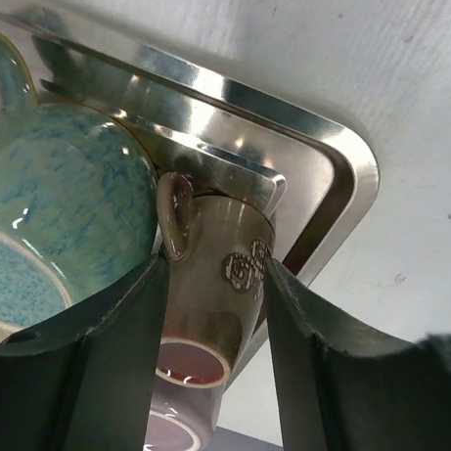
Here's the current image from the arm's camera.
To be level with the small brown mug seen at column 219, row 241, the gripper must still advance 3.2 cm.
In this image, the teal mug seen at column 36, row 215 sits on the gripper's left.
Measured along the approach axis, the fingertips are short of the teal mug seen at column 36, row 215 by 0.8 cm.
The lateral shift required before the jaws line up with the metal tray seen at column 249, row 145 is 1.5 cm to the right.
